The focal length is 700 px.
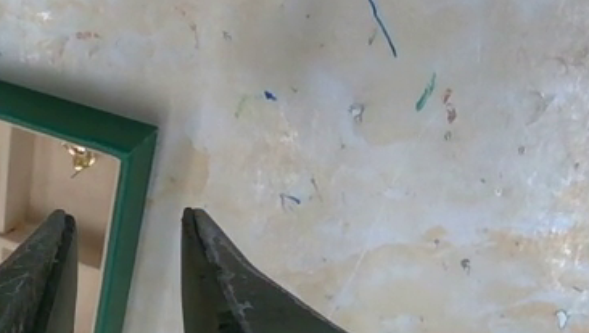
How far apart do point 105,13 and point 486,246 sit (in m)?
0.135

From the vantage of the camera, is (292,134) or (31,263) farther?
(292,134)

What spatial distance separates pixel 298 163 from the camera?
22.1cm

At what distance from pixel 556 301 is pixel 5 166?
0.173m

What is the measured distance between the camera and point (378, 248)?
0.743 feet

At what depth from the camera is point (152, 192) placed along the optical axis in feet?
0.764

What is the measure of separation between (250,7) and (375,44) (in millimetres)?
37

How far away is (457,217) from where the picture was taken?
219 mm

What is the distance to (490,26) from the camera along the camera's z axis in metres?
0.198

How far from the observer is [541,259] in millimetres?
219

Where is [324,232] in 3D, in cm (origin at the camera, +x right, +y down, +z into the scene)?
(0.8, 2.1, 22.8)

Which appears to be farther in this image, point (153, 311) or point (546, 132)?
point (153, 311)

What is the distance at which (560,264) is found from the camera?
0.219 metres

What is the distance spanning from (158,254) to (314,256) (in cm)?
5.4

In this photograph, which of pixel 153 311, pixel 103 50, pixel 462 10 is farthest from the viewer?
pixel 153 311

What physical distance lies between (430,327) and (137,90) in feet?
0.389

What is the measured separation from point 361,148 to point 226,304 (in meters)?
0.128

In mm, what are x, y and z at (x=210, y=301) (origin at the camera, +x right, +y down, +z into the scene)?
(-12, 18, 95)

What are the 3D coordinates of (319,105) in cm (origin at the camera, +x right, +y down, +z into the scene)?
(0.6, -1.8, 21.3)

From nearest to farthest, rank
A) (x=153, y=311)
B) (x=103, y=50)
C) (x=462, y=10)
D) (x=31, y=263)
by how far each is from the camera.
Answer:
(x=31, y=263) < (x=462, y=10) < (x=103, y=50) < (x=153, y=311)

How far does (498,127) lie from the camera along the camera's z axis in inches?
8.15

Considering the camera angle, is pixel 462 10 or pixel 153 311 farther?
pixel 153 311

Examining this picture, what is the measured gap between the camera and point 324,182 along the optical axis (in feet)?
0.727
